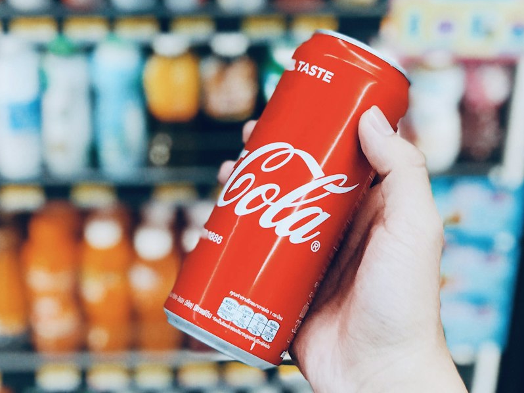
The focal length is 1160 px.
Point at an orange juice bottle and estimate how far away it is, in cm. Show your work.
Position in the image: (106, 282)
Edge pixels: (104, 211), (108, 350)
Size in pixels = √((108 - 104)² + (350 - 211)²) = 139 px
True size ≈ 17.2 cm
Distance = focal length × true size / size in pixels = 1160 × 17.2 / 139 = 143.5 cm
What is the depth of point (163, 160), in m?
1.431
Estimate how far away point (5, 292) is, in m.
1.467
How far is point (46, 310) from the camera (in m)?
1.452
